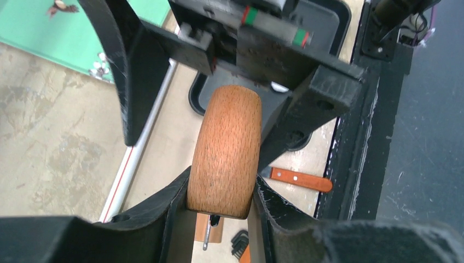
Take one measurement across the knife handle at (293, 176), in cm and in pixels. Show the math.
True span ≈ 11.4 cm
Endpoints: (271, 171), (332, 187)
Span in the image = sqrt((332 - 271)^2 + (187 - 171)^2) = 63 px
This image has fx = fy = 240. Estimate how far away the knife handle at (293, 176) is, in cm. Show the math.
Distance = focal length * true span / span in the image = 240 * 11.4 / 63 = 43.4 cm
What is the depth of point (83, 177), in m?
0.41
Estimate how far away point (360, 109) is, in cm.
47.1
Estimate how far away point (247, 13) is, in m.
0.10
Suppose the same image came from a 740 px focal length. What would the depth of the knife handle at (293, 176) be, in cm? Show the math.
Distance = focal length * true span / span in the image = 740 * 11.4 / 63 = 133.9 cm
